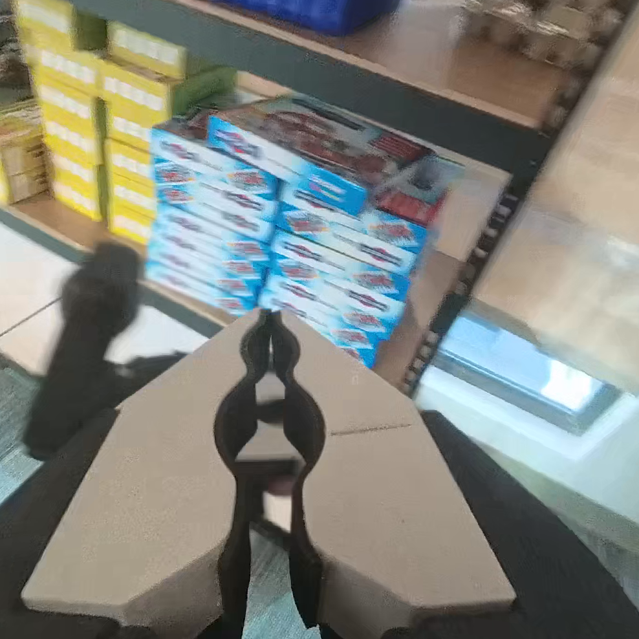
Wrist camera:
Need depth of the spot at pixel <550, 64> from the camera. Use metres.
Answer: Around 0.856 metres.
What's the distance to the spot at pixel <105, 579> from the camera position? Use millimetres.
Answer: It's roughly 62 millimetres from the lens.
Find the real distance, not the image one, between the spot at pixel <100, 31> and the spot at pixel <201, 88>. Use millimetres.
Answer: Close to 210 millimetres.
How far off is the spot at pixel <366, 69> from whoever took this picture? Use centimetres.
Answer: Roughly 68.2 centimetres.
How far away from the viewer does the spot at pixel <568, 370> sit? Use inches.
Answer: Maybe 63.4 inches.
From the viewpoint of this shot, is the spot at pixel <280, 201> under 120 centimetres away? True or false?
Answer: true
